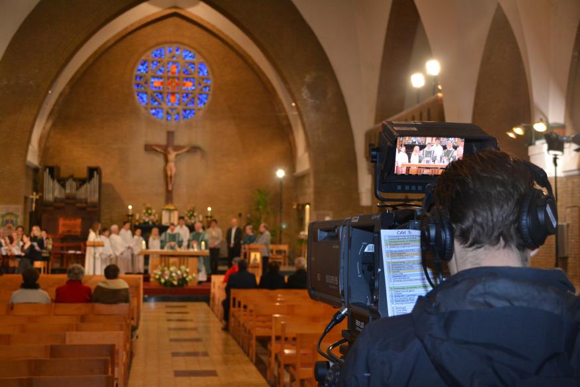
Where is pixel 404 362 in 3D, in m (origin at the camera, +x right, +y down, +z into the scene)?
(0.23, 0.34, 1.47)

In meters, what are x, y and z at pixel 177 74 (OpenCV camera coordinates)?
(-3.96, -4.18, 25.95)

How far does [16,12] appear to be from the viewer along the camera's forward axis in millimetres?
18172

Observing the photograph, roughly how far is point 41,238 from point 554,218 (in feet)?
59.6

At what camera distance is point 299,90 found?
19109mm

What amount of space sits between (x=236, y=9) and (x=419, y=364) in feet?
60.0

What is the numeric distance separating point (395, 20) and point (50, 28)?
8.52 meters

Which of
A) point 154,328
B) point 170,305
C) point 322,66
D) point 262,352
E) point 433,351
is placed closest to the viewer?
point 433,351

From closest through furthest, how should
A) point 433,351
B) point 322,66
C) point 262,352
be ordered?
1. point 433,351
2. point 262,352
3. point 322,66

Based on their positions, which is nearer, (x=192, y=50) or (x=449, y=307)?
(x=449, y=307)

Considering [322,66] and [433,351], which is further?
[322,66]

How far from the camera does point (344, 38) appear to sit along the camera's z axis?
1934 centimetres

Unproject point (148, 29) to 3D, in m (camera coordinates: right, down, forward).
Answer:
(-4.92, -5.69, 25.59)

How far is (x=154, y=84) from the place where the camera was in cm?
2578

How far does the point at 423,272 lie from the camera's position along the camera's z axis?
6.83 ft

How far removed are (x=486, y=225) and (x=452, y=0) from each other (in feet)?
44.8

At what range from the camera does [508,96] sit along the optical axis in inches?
564

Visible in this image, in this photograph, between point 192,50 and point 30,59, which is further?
point 192,50

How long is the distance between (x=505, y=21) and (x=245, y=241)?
9890 mm

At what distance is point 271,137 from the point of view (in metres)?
26.0

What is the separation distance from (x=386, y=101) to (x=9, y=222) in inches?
387

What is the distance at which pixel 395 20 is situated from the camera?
57.8 ft

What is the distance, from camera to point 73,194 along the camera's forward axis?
23656 mm
